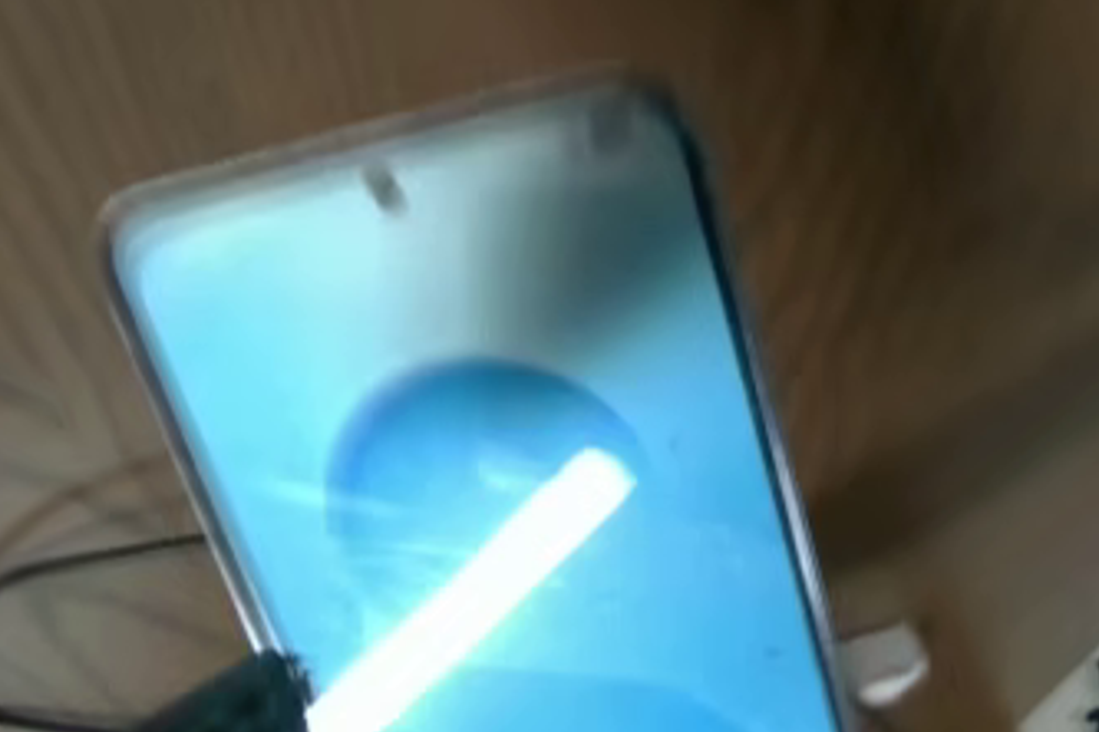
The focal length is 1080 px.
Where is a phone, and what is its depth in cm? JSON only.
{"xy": [430, 314], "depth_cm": 11.7}
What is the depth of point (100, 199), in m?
0.227
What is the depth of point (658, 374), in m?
0.119
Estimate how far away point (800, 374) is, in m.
0.367
